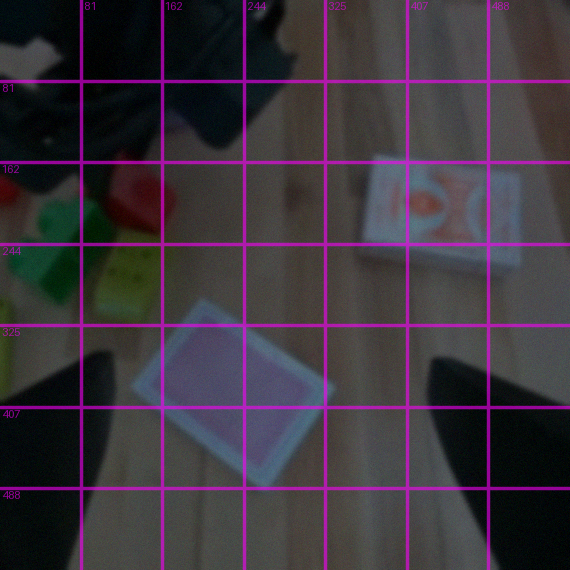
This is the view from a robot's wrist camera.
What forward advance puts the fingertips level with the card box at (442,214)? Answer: 21.4 cm
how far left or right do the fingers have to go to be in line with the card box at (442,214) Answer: right by 12.2 cm
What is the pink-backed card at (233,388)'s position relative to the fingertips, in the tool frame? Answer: left by 0.6 cm, down by 9.4 cm and forward by 14.7 cm
